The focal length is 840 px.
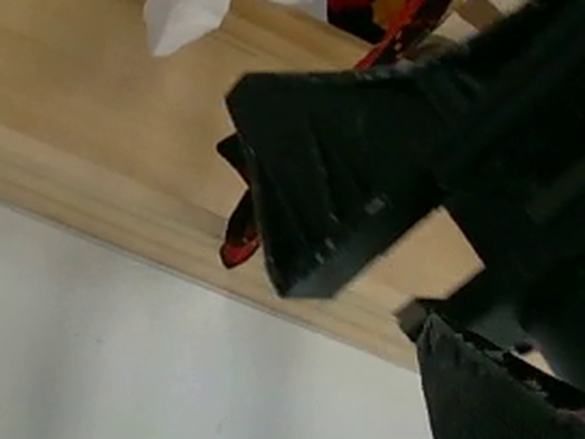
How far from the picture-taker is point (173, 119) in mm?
595

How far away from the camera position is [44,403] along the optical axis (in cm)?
44.2

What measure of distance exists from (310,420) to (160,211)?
0.519ft

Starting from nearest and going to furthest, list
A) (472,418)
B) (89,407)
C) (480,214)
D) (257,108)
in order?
(472,418), (480,214), (257,108), (89,407)

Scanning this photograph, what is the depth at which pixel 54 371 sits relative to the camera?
1.493 ft

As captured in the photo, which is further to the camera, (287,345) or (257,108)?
(287,345)

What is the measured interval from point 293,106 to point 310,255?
4.4 centimetres

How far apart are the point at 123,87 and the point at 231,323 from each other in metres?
0.189

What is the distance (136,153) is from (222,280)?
0.352ft

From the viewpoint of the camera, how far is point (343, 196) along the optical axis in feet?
0.711

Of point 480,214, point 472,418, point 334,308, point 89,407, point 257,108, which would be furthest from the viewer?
point 334,308

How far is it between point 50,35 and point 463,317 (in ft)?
1.472

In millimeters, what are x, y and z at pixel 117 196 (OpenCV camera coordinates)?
(-102, -13, 480)

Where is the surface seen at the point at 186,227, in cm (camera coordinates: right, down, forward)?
(-6.4, 0.4, 49.5)

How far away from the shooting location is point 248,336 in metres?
0.532

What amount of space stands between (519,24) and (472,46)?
12 mm

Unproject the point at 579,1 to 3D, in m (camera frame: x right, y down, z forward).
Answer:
(0.055, -0.042, 0.173)

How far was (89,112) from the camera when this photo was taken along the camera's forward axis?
22.11 inches

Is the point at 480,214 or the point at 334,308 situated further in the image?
the point at 334,308

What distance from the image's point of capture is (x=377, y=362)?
0.570 meters

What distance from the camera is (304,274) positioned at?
0.218m

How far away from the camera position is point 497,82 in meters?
0.184
